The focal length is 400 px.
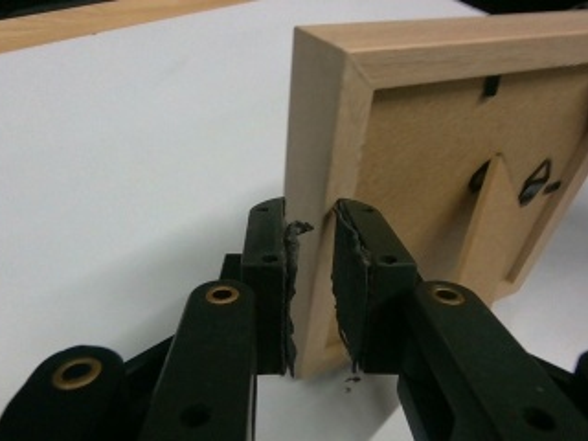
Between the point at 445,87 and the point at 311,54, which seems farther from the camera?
the point at 445,87

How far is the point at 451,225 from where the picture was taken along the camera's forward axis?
5.85 inches

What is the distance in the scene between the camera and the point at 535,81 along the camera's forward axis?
126 mm

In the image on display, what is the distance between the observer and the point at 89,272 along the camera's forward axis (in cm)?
17.3

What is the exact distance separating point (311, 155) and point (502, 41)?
58mm

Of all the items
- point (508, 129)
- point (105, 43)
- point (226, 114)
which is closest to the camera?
point (508, 129)

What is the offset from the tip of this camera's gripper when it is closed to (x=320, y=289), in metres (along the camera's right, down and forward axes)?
(0.004, 0.018, 0.006)

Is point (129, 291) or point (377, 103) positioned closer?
point (377, 103)

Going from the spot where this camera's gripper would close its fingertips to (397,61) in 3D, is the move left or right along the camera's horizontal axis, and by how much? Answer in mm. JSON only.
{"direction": "right", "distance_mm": 20}

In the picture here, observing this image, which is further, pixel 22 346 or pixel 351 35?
pixel 22 346

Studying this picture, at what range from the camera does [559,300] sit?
211 millimetres

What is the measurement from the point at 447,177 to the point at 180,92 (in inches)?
8.05

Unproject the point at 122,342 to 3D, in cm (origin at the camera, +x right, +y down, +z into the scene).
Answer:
(-6.9, 4.9, 15.7)

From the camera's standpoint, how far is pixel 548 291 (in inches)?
8.44

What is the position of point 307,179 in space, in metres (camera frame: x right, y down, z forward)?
(0.003, -0.011, 0.104)

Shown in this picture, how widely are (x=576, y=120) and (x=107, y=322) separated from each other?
195 mm

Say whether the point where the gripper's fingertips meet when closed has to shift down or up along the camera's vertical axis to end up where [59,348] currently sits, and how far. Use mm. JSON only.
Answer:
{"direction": "down", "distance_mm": 48}

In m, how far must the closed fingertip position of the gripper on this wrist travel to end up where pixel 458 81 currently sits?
0.06

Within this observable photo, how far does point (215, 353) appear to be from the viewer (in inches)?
2.18

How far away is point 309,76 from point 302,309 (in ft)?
0.23

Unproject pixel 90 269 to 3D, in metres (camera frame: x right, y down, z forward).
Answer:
(-0.092, 0.022, 0.175)

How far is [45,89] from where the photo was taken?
9.97 inches

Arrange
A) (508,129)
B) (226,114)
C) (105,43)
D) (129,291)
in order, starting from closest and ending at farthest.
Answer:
(508,129) → (129,291) → (226,114) → (105,43)

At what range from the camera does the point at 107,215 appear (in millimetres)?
195

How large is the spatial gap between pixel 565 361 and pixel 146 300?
19.2cm

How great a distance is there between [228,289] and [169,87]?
9.68 inches

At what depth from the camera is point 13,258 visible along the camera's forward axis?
171 millimetres
